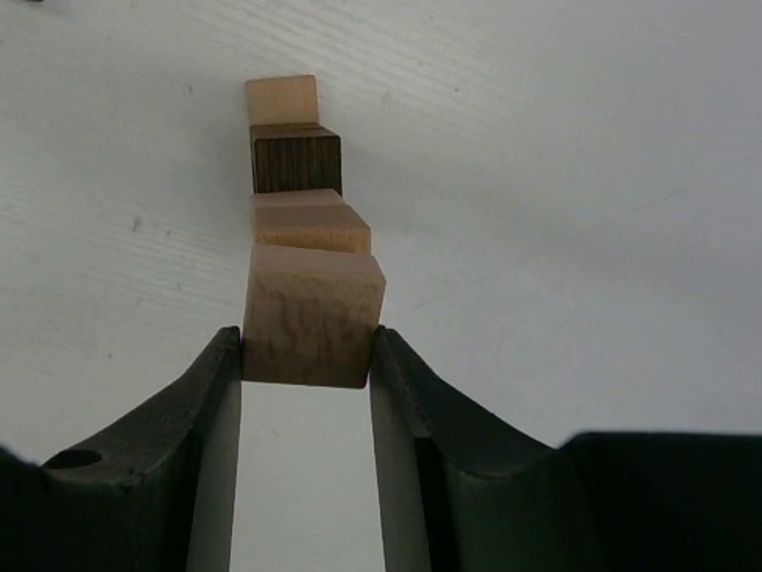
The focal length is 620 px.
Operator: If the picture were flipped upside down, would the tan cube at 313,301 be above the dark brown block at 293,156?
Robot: yes
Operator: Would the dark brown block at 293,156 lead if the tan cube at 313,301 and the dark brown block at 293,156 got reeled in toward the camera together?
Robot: no
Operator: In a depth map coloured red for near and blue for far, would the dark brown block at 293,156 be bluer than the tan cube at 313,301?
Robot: yes
